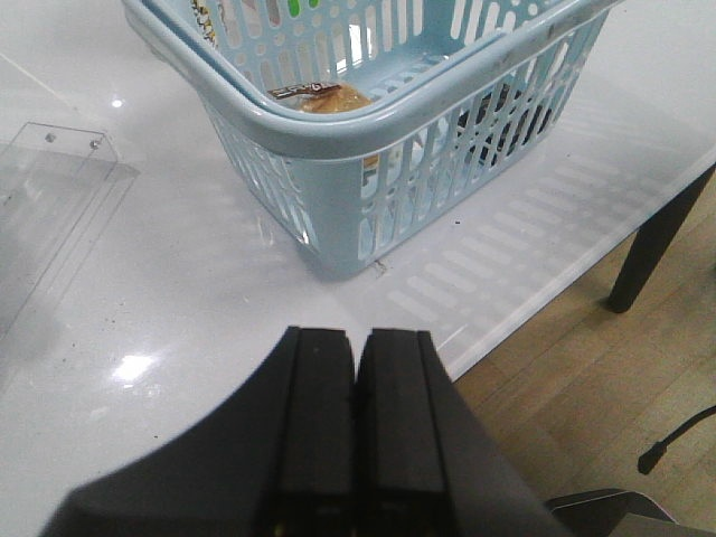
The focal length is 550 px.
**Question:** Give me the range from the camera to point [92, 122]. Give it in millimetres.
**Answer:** 527

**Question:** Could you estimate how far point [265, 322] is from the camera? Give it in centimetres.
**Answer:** 39.8

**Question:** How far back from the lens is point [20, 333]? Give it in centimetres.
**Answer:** 40.3

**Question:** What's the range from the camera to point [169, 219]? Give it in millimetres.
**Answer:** 455

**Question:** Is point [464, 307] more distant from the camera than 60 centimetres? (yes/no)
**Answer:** No.

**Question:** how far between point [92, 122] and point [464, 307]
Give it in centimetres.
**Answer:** 39.0

